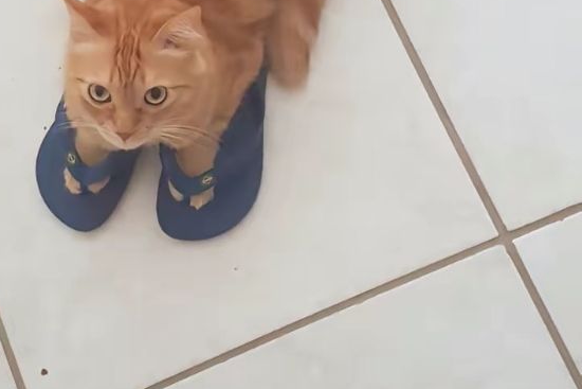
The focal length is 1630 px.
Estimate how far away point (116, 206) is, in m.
1.523
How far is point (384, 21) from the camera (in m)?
1.553
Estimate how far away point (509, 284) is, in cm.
149.1
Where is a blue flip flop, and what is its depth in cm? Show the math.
Pixel: (219, 176)
Edge pixels: (175, 237), (266, 72)
Size in pixels = √((266 − 175)² + (237 − 72)²) = 188 px
Physical size ≈ 17.4 cm
Distance = focal length × physical size ÷ size in pixels = 1630 × 17.4 ÷ 188 = 150.9 cm
